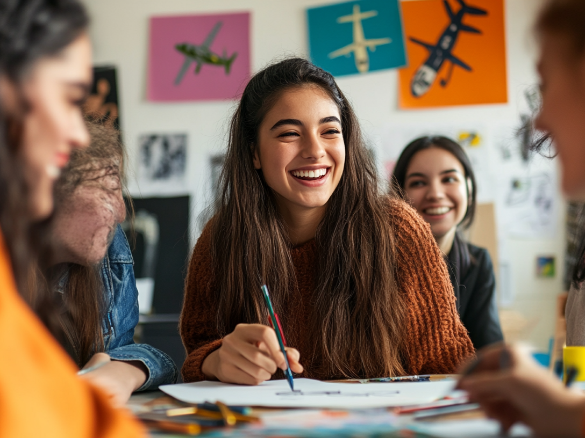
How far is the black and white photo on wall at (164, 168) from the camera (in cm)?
270.5
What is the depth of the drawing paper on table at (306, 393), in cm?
80.8
